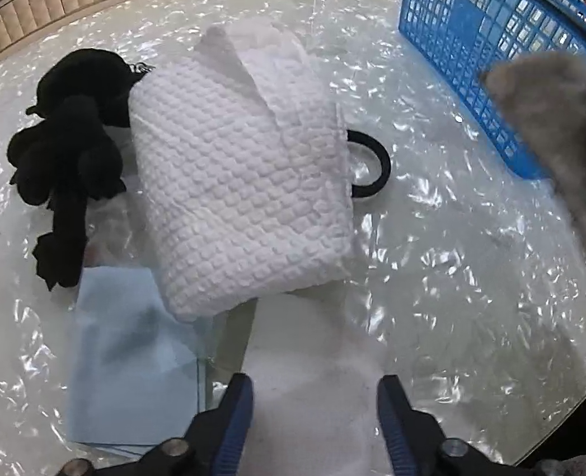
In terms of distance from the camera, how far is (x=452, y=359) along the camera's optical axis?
0.15 m

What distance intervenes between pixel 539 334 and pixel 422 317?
79 mm

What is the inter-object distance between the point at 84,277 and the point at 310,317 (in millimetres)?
110

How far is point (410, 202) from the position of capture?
190 mm

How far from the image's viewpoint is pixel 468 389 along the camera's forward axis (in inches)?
5.48

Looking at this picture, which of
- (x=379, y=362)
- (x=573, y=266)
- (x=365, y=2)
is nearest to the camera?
(x=379, y=362)

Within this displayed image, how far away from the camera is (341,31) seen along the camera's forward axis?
287 millimetres

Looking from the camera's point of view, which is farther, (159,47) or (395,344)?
(159,47)

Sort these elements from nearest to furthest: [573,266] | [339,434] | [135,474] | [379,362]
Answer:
[135,474] → [339,434] → [379,362] → [573,266]

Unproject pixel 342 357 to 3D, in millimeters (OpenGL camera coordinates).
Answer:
(19, -47, -128)

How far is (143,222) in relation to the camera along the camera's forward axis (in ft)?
0.57

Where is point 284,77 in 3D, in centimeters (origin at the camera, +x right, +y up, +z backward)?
(-0.5, 7.6, -14.9)

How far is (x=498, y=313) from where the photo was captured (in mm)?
160

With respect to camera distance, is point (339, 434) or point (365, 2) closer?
point (339, 434)

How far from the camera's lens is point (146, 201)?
137 mm

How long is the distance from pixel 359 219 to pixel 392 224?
1.8 centimetres

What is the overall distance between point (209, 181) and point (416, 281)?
111mm

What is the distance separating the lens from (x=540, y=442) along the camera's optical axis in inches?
4.85

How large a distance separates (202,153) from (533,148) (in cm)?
12.2

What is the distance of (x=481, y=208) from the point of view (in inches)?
7.61

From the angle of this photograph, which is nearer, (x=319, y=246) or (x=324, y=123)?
(x=319, y=246)

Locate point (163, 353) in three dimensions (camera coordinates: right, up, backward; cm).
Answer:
(-5.8, -4.9, -13.8)
